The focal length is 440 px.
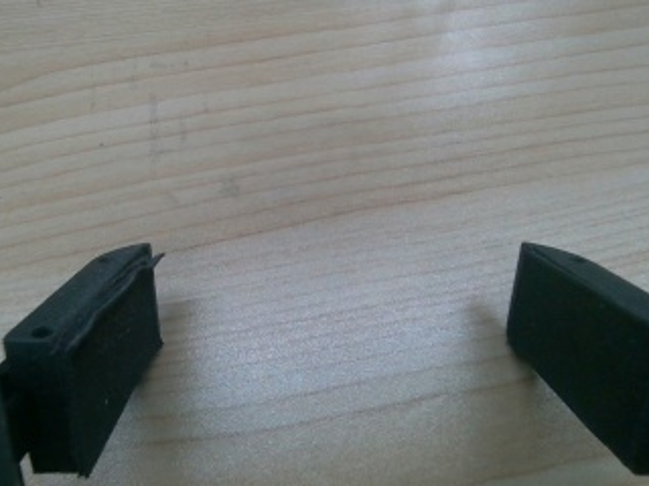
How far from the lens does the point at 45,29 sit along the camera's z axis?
0.148m

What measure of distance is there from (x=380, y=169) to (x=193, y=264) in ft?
0.192

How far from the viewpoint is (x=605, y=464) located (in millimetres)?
97

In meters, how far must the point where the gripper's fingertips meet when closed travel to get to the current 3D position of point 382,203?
0.026

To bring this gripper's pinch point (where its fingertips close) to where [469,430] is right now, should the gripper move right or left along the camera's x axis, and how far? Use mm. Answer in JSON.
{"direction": "right", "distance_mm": 32}

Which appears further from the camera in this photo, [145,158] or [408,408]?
[145,158]

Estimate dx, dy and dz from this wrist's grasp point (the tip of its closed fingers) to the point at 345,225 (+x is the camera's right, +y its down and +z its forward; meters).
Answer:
(0.006, -0.012, 0.005)

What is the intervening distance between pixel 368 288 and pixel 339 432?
0.034m

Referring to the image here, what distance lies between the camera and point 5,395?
2.26 inches

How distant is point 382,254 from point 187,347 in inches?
2.13

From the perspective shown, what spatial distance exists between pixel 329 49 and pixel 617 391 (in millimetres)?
126

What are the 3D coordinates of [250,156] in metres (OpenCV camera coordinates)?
(-0.022, -0.025, 0.127)

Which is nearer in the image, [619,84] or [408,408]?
[408,408]

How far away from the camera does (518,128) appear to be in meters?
0.137

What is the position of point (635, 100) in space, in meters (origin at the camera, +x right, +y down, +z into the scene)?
(0.096, -0.045, 0.145)

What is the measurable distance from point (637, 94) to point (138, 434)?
0.173 m

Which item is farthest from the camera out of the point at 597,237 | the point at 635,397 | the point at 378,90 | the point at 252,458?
the point at 378,90

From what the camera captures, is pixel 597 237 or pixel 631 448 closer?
pixel 631 448

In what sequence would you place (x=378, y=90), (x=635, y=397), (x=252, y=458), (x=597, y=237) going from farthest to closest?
(x=378, y=90) → (x=597, y=237) → (x=252, y=458) → (x=635, y=397)

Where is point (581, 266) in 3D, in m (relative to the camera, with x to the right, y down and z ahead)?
(0.044, 0.004, 0.080)

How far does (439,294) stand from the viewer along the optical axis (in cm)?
11.2

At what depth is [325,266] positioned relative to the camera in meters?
0.114

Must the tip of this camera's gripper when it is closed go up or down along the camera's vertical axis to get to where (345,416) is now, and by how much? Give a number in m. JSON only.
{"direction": "down", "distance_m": 0.031}

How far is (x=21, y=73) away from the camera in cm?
13.7

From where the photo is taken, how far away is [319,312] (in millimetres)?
108

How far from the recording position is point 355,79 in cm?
14.3

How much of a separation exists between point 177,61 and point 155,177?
4.7 centimetres
